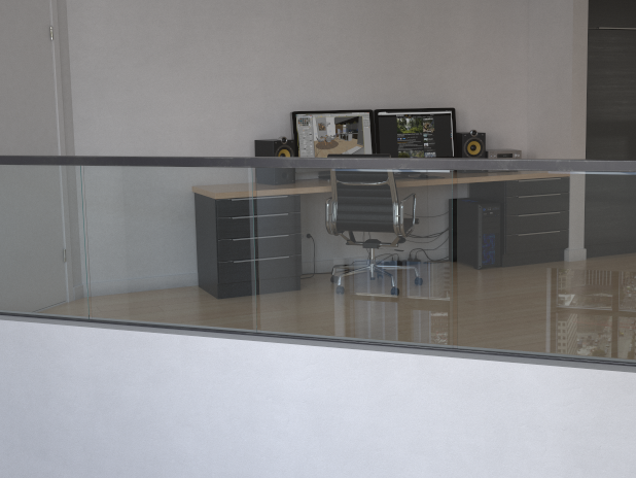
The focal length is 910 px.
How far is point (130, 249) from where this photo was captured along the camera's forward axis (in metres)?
4.85

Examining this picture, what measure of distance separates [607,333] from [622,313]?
0.11 m

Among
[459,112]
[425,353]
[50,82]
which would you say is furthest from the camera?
[459,112]

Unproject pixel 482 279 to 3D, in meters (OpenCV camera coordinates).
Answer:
(0.75, 0.19, 4.16)

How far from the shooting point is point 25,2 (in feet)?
19.4

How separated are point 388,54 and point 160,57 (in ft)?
6.07

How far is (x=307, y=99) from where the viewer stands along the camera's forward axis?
707 cm

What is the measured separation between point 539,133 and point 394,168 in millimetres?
3909

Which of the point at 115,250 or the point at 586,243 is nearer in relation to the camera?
the point at 586,243

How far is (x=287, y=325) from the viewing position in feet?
15.0

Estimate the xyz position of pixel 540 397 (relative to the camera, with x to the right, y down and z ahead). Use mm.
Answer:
(989, 701, 4033)

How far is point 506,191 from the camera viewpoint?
4052 mm

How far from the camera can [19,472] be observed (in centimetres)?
522

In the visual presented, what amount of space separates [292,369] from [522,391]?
43.9 inches

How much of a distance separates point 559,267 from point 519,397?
608 millimetres

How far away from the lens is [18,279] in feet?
16.9

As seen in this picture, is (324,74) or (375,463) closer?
(375,463)

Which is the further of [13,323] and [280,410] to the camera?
[13,323]

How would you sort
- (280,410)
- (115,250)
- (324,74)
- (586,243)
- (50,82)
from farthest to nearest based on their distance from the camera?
(324,74) → (50,82) → (115,250) → (280,410) → (586,243)

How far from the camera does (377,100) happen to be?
7302 mm

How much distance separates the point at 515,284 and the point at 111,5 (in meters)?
3.76

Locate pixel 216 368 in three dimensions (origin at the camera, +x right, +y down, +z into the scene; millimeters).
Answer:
(-509, 650, 4634)

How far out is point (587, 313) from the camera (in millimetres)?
4002
